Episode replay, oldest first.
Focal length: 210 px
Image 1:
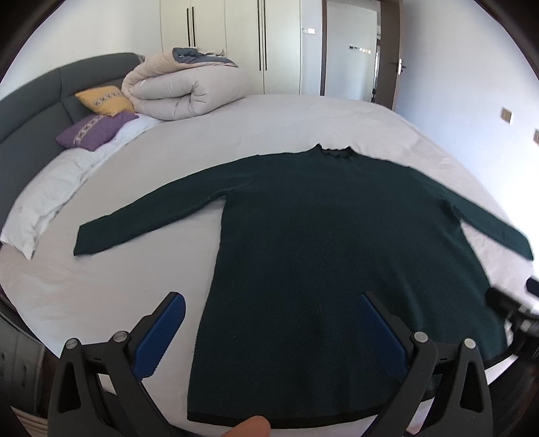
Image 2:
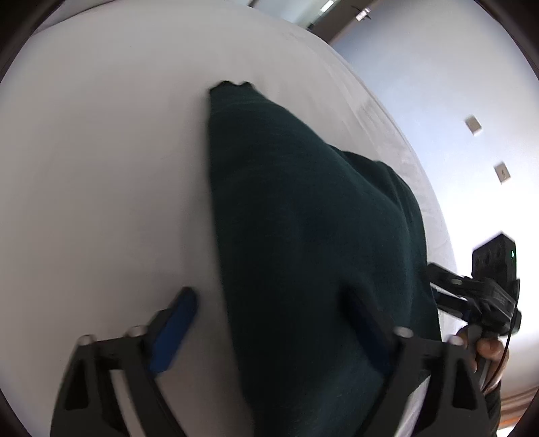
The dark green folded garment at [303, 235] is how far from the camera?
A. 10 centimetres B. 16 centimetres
A
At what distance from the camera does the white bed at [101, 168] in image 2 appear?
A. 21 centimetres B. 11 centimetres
B
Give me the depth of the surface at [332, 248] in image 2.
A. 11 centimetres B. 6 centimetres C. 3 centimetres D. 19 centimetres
A
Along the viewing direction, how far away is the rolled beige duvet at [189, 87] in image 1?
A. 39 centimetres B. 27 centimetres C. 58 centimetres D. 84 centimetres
D
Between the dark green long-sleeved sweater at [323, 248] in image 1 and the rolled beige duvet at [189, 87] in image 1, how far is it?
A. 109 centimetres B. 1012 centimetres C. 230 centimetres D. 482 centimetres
A
